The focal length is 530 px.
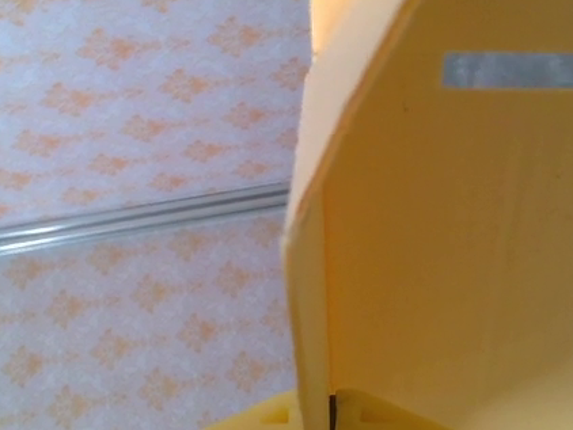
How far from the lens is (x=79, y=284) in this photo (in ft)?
2.707

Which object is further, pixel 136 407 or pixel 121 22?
pixel 136 407

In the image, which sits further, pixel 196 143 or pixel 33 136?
pixel 196 143

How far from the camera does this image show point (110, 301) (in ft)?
2.673

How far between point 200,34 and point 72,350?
0.504 meters

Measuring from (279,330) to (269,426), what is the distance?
73.5 cm

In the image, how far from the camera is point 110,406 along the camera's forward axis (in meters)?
0.755

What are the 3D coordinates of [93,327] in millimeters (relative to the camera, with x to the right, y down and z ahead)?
(-282, 165, 799)

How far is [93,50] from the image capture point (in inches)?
20.84

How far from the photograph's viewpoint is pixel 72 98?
589 millimetres

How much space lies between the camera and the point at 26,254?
0.844 m

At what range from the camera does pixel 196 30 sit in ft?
1.725

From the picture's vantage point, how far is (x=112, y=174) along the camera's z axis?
75.0 cm

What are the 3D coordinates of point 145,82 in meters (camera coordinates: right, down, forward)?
(-0.150, -0.143, 0.583)

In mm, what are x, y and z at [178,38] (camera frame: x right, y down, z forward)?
(-105, -174, 532)

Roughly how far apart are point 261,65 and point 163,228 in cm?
36.8

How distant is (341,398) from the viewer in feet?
0.280

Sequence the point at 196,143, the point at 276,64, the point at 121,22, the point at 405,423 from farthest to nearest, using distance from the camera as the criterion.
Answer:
the point at 196,143 → the point at 276,64 → the point at 121,22 → the point at 405,423

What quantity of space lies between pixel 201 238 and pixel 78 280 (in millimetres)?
193

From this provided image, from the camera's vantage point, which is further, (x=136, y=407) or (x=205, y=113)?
(x=136, y=407)

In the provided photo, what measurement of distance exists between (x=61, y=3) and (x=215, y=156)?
311 millimetres

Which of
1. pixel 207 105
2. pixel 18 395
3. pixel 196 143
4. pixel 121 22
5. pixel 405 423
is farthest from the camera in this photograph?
pixel 18 395

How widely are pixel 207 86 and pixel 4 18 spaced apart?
0.203 metres
